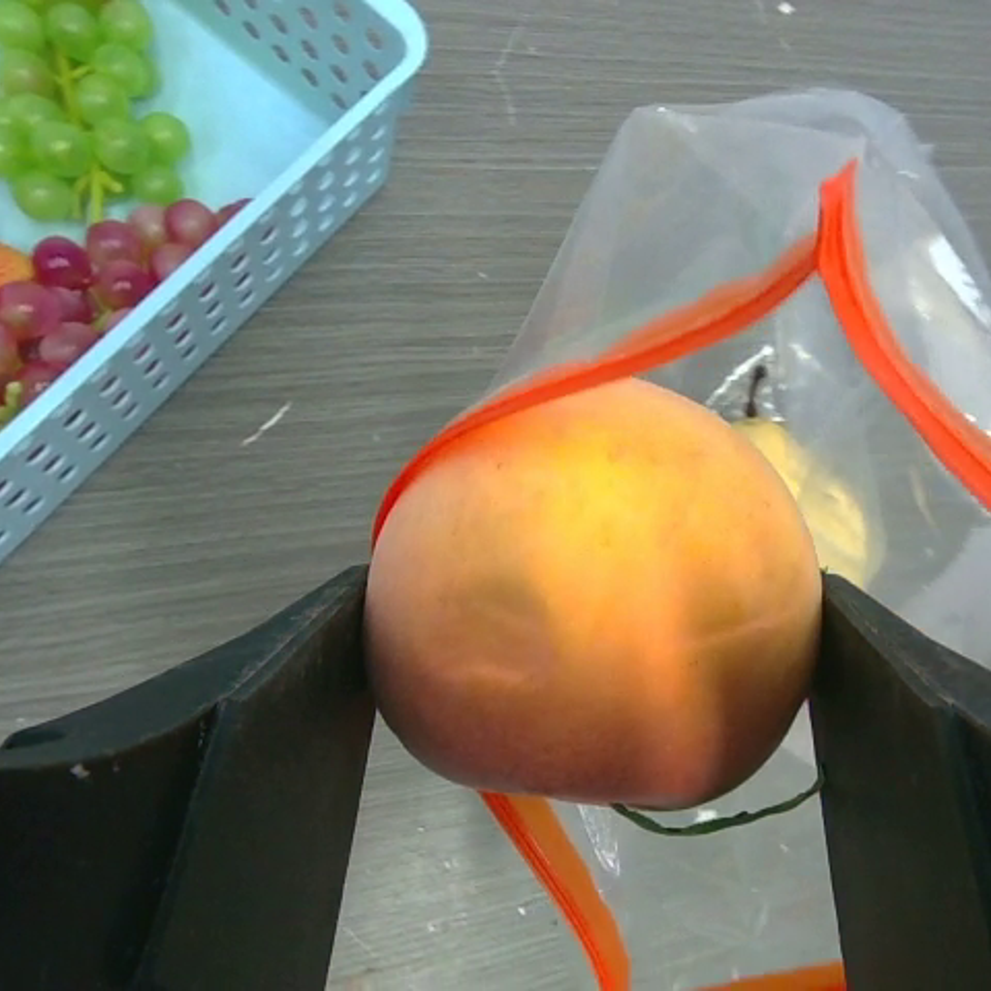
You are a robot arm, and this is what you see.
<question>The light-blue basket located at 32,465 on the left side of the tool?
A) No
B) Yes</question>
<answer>B)</answer>
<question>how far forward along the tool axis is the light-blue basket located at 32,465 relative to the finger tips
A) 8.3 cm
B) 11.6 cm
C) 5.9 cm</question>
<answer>A)</answer>
